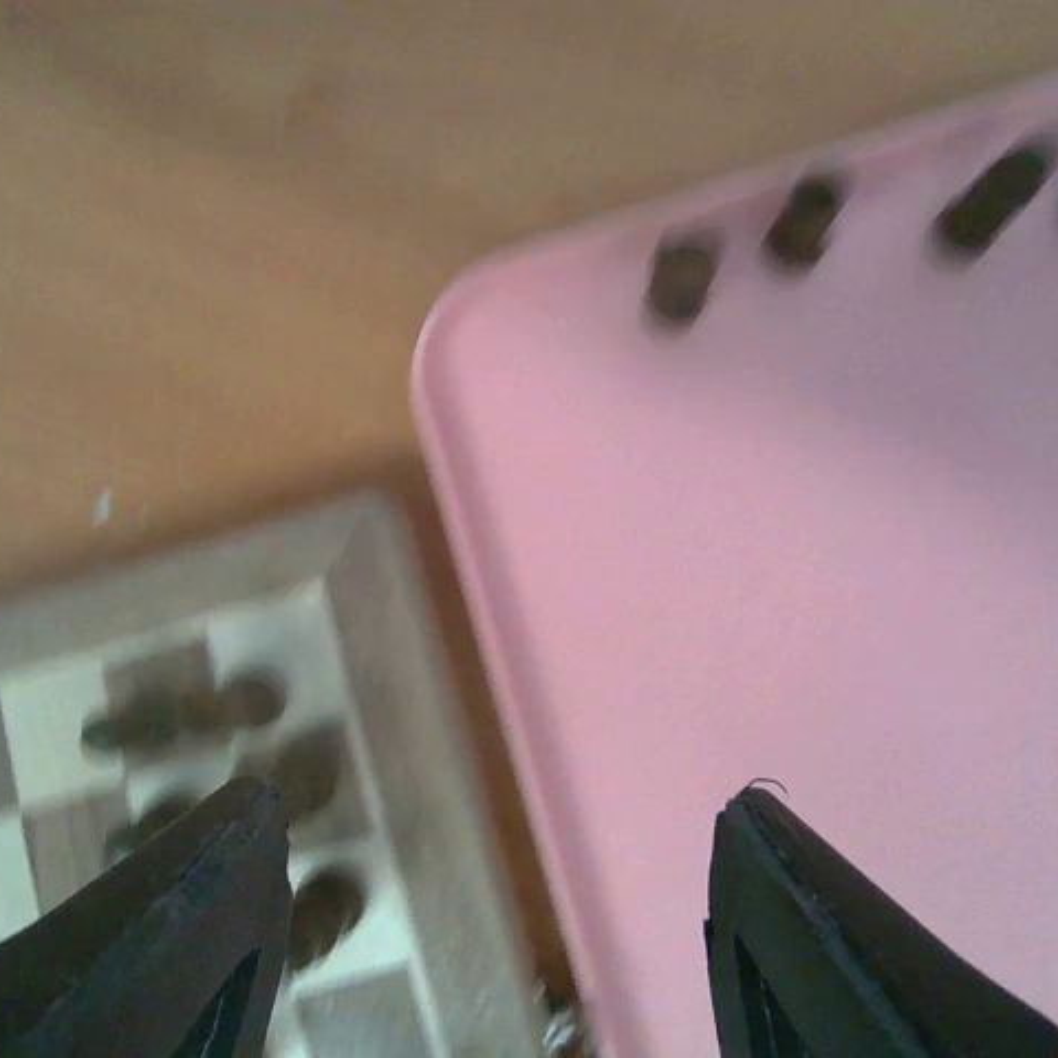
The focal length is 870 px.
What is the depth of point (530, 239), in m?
0.26
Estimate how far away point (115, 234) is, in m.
0.27
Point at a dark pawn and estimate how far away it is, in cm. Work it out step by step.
Pixel: (973, 221)
Edges: (948, 245), (1045, 149)
Size in the image = √((1045 − 948)² + (245 − 149)²) = 136 px
Actual size ≈ 3.5 cm
Depth = focal length × actual size ÷ size in the image = 870 × 3.5 ÷ 136 = 22.4 cm
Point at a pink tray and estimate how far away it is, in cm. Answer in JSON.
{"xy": [856, 538], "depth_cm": 23.2}
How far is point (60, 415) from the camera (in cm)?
26.4
